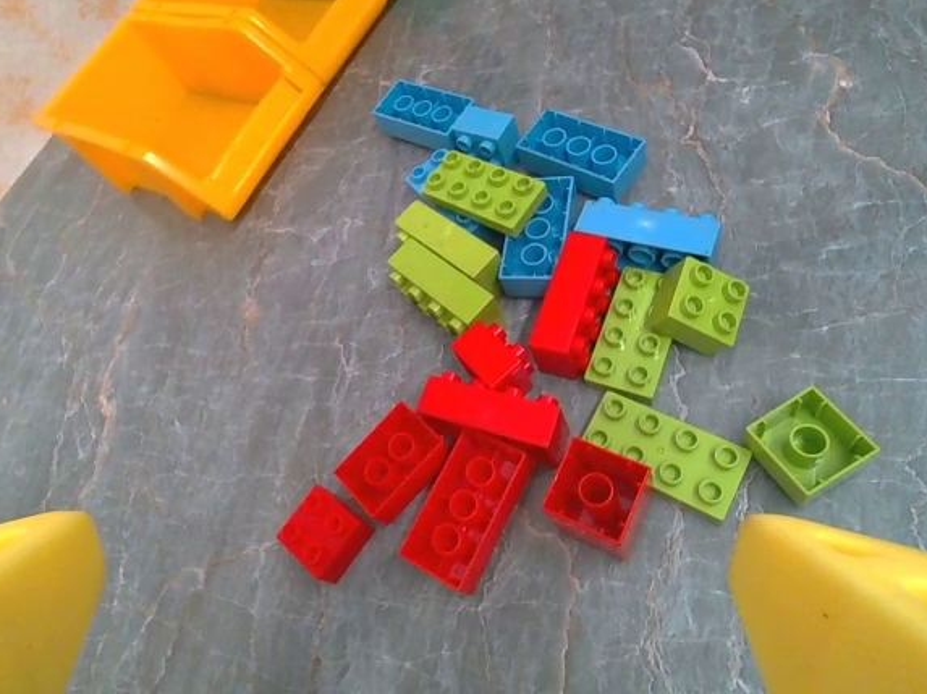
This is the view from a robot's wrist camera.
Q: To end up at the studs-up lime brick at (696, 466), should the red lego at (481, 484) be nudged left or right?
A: right
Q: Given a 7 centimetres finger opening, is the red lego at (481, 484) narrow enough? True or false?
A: true
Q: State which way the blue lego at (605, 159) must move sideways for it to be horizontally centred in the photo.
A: left
